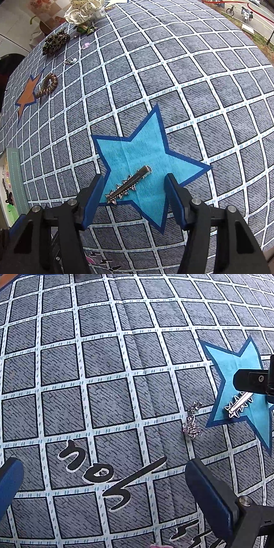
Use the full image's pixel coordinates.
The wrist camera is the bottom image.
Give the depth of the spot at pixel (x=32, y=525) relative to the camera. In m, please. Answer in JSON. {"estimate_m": 0.123}
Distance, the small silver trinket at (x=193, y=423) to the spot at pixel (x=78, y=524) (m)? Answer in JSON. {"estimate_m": 0.126}
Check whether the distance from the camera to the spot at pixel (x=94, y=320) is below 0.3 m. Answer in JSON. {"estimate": true}
